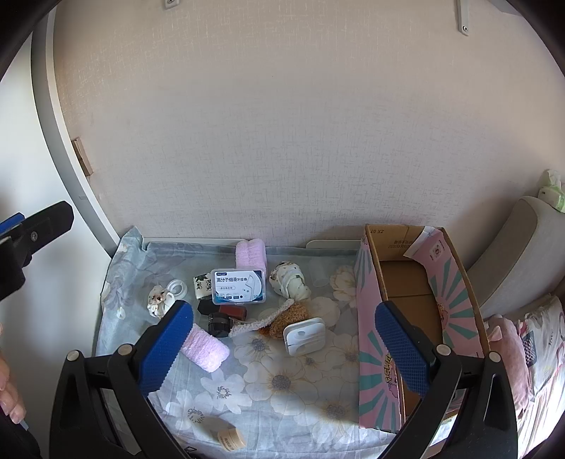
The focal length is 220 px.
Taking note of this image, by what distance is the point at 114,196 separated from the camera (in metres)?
0.340

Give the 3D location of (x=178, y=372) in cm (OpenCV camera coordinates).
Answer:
(-15.4, 20.3, 24.9)

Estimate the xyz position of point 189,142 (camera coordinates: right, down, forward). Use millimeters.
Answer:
(-138, -142, 280)

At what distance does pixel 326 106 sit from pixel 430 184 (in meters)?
0.210

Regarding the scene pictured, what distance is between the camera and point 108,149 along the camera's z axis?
27.1 centimetres

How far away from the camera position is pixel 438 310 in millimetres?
302

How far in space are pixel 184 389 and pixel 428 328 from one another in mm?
399

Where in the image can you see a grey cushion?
(512,254)

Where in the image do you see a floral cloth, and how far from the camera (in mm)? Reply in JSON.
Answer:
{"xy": [282, 380], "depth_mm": 253}

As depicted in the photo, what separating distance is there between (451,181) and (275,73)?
0.325 m

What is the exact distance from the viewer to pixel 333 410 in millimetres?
216

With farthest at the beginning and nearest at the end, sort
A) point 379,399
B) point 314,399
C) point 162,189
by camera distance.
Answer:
1. point 162,189
2. point 314,399
3. point 379,399

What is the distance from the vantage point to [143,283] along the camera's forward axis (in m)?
0.367

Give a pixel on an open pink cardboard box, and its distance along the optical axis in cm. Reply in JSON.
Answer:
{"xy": [405, 282], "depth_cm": 35.0}

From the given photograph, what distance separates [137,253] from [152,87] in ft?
1.134

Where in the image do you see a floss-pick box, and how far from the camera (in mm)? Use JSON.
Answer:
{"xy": [238, 287], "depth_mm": 317}

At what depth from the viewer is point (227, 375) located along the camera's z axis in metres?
0.255

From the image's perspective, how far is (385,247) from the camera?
35.3 centimetres

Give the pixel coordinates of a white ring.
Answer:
(177, 288)

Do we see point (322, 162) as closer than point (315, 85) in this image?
No

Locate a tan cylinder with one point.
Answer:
(231,438)

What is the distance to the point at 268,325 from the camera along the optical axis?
291mm
